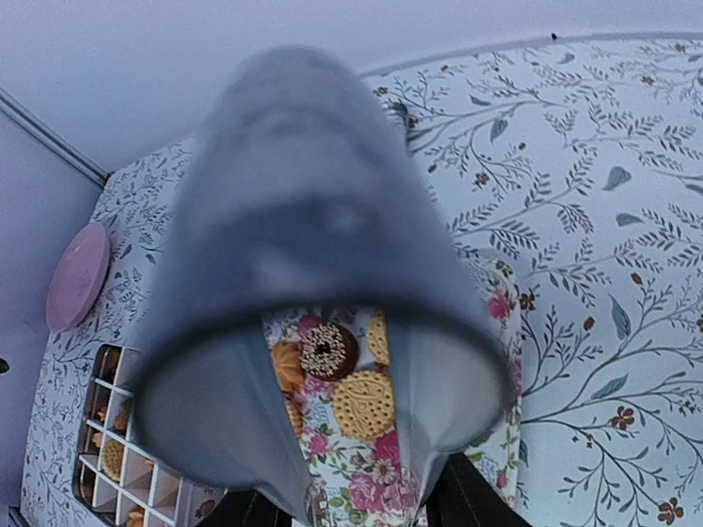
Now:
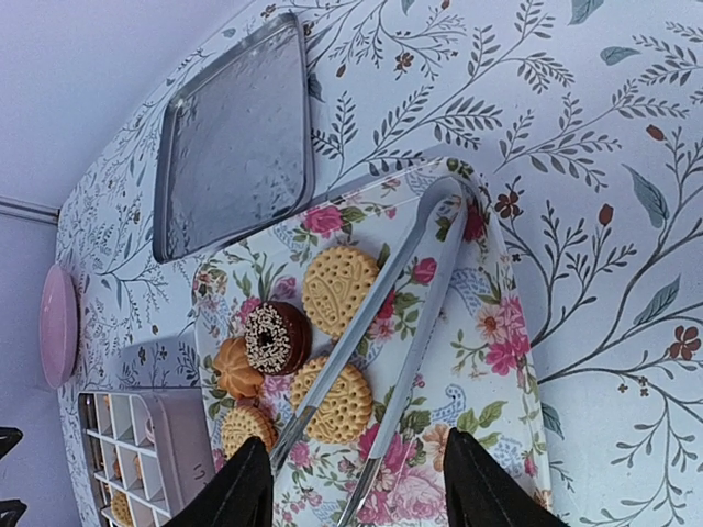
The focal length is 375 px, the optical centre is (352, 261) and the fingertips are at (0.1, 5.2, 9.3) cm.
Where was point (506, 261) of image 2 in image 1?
[519, 336]
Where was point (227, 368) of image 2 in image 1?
[277, 363]
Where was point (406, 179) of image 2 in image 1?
[465, 265]
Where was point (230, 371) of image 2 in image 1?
[278, 366]
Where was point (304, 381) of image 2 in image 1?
[347, 387]
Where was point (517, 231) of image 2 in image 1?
[528, 320]
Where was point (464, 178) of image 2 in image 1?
[504, 276]
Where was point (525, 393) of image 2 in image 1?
[510, 425]
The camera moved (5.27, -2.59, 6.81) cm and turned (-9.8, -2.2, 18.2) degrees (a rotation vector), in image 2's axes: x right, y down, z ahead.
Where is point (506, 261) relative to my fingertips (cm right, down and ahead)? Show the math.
Match in image 1: (519, 336)
Lens distortion: large, but it mostly cancels out here
Corrected for the turn = (519, 336) rotated by (9.8, 2.2, -18.2) degrees = (540, 214)
Shift in y = 214 - 261 = -47 px
Pixels from centre = 214 - 261 = -47 px
Depth = (focal length * move down - pixels from centre * move ahead) / shift = (375 * (-2.59) - (-47) * 6.81) / (-47) = (-971.25 - (-320.07)) / (-47) = -651.18 / (-47) = 13.9 cm
Right of the camera ~ 6.1 cm
Down from the camera ~ 0.0 cm
Offset = (right, down, depth) - fingertips = (6.1, 0.0, 13.9) - (0.1, 5.2, 9.3) = (6.0, -5.2, 4.6) cm
Is that point where the fingertips would close? no
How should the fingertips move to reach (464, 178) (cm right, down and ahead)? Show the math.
Match in image 1: (504, 276)
Lens distortion: too large to triangulate
Estimated depth ~ 16.6 cm
Right of the camera ~ 5.2 cm
Down from the camera ~ -3.8 cm
Offset = (right, down, depth) - fingertips = (5.2, -3.8, 16.6) - (0.1, 5.2, 9.3) = (5.1, -9.0, 7.3) cm
Is that point where the fingertips would close? no
